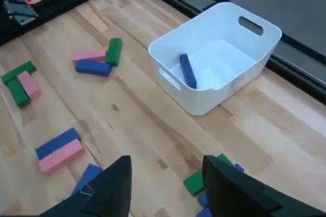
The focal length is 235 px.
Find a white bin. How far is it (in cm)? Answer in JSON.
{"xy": [238, 61], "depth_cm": 45.7}
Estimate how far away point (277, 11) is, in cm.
180.2
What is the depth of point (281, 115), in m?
0.389
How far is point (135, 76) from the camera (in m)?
0.476
